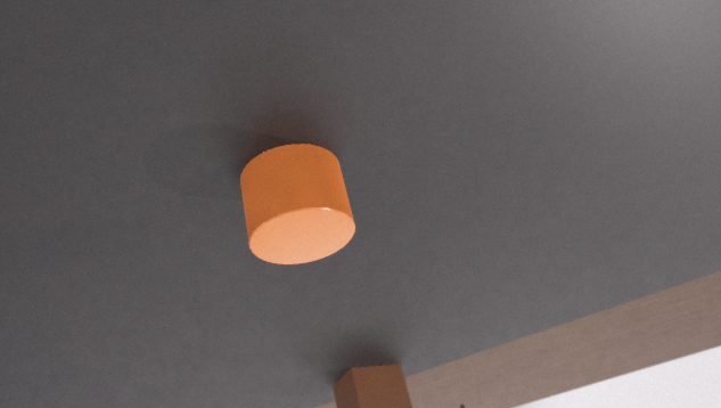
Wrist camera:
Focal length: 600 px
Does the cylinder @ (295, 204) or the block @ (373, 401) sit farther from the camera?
the block
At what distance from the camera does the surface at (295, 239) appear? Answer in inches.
7 in
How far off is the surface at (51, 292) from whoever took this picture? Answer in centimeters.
20 cm
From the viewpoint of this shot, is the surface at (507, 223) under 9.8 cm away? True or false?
false
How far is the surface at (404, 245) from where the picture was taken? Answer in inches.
9 in
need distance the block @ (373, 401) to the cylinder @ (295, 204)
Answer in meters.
0.22 m
